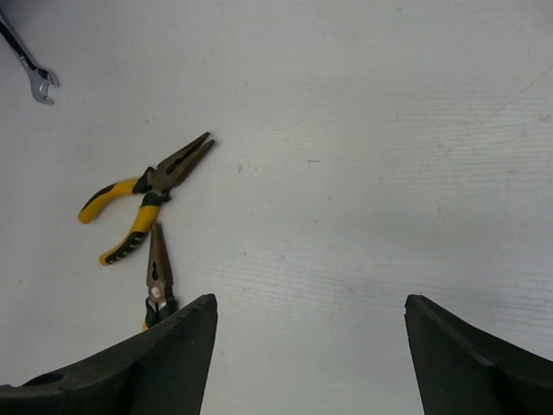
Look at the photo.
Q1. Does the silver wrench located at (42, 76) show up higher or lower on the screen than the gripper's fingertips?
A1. higher

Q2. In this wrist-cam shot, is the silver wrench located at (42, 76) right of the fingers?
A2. no

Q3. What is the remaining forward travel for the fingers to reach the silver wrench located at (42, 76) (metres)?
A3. 0.290 metres

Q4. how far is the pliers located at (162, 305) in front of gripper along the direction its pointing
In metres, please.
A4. 0.110 metres

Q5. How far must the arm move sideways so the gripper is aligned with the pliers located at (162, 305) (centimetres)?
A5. left by 13.1 centimetres

